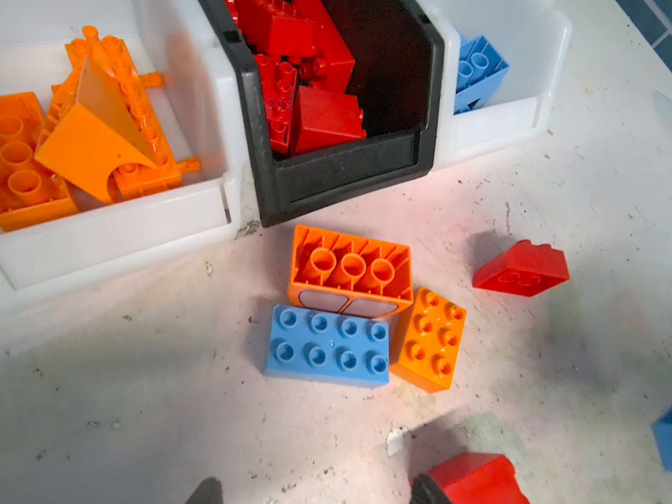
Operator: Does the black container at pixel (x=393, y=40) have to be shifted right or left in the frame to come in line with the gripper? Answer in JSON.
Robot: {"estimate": "left"}
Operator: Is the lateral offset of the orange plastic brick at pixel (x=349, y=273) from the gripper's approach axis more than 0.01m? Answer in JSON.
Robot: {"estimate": true}
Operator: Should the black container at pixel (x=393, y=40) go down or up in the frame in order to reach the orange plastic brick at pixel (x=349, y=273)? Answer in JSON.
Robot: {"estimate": "down"}
